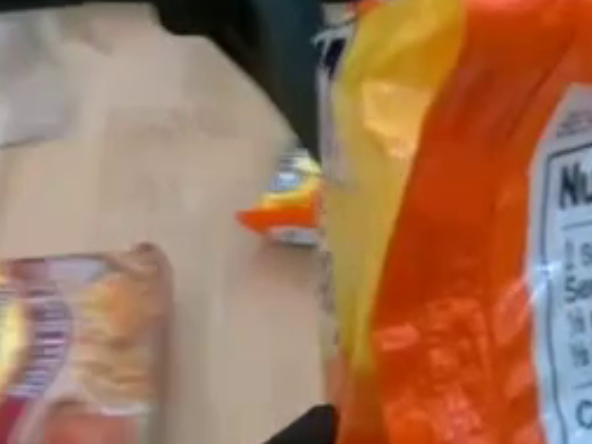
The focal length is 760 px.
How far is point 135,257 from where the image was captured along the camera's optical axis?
0.38 m

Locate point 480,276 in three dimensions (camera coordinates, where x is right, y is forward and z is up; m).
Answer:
(0.017, 0.069, -0.005)

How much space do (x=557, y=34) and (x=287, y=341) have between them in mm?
312

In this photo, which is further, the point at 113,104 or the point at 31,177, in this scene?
the point at 113,104

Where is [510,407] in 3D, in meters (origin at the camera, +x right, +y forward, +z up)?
(0.020, 0.068, -0.017)

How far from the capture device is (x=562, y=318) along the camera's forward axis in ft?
0.23

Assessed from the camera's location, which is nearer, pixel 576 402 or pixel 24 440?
pixel 576 402

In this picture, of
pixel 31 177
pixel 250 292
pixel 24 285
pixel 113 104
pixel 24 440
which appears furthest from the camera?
pixel 113 104

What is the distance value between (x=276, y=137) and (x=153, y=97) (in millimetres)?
87

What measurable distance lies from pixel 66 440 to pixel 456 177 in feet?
0.87

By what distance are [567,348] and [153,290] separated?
309 mm

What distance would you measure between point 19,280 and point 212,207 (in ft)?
0.38

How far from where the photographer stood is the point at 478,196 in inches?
2.69

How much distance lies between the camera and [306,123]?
141 mm

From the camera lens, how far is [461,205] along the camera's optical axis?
6.8cm

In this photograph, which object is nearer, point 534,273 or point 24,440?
point 534,273

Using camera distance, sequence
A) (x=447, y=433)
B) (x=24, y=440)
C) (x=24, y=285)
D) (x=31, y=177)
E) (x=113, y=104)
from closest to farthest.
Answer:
(x=447, y=433)
(x=24, y=440)
(x=24, y=285)
(x=31, y=177)
(x=113, y=104)

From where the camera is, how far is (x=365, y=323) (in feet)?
0.23

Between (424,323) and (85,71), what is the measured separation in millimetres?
493

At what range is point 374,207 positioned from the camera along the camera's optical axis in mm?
72

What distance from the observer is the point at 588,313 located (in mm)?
70

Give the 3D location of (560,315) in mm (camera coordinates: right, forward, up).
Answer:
(25, 69, -9)

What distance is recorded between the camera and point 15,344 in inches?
12.84
